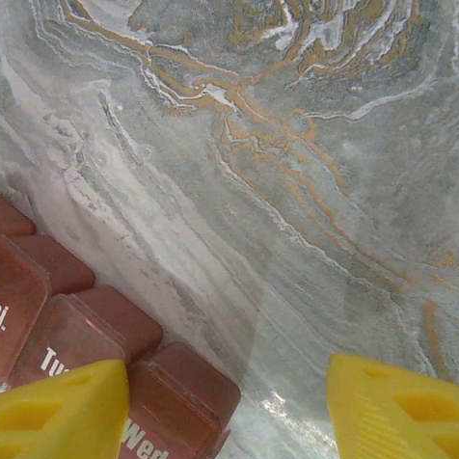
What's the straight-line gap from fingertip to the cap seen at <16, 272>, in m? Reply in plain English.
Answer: The separation between the fingertips and the cap seen at <16, 272> measures 0.064 meters.
